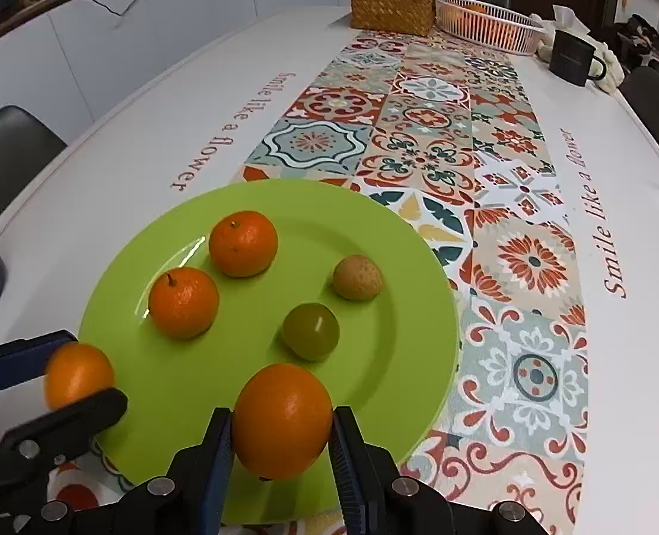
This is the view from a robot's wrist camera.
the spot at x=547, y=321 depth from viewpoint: 20.9cm
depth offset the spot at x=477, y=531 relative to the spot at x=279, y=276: -16.3cm
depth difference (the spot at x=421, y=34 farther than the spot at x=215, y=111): 21.9cm
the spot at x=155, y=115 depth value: 41.1cm
